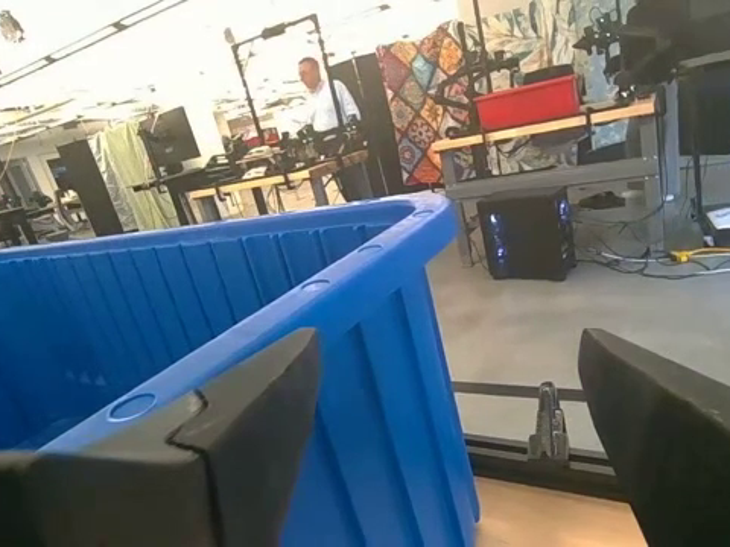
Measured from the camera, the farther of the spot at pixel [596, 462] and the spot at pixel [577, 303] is the spot at pixel [577, 303].
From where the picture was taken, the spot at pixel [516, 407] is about 1.8 m away.
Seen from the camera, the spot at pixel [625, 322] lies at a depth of 2.1 m.
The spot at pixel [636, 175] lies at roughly 2.6 m from the camera.
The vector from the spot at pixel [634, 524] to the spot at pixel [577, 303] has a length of 2.3 m.
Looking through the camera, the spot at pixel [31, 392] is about 0.5 m away.
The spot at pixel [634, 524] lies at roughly 0.3 m from the camera.
